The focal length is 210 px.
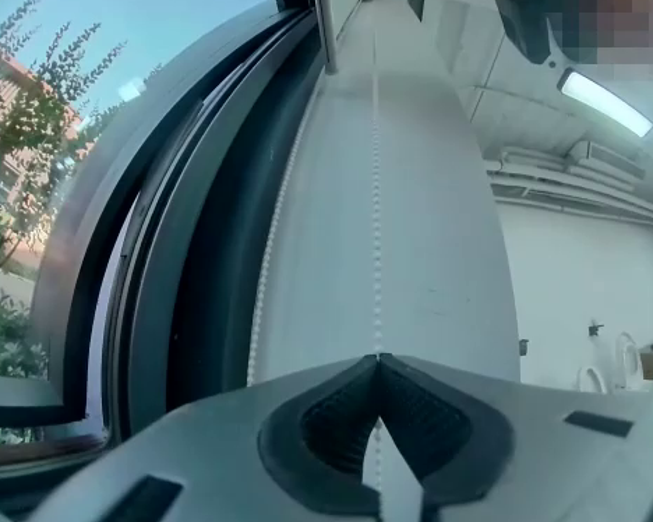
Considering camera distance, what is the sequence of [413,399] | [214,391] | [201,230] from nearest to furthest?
[413,399], [214,391], [201,230]

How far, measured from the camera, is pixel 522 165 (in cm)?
119.5

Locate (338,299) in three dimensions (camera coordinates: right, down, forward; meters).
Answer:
(0.009, 0.031, 0.168)

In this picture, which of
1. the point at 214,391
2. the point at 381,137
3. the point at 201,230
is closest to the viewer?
the point at 214,391

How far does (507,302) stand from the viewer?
0.134 meters

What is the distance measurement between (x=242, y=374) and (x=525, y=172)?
2182 mm

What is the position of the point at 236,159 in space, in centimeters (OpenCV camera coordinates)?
(-9.0, -9.7, 19.3)

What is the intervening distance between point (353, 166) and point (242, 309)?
0.171m

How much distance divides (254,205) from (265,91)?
0.175 meters

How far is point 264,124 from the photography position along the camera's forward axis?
0.677 feet

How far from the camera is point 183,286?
160 mm

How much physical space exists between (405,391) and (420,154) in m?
0.223

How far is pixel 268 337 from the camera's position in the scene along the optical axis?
0.171 m

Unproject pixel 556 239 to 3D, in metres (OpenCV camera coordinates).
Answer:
(2.340, -0.219, 1.380)

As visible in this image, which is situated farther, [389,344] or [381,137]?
[381,137]

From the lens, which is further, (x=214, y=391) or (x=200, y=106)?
(x=200, y=106)

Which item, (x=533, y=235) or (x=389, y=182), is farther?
(x=533, y=235)

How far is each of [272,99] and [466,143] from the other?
23.9cm

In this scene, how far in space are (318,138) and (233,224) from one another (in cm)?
14.5

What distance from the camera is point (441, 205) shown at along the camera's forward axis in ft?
0.573

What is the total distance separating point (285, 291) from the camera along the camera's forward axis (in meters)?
0.180

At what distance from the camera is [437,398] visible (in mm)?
60

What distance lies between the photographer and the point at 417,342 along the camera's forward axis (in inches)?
5.66
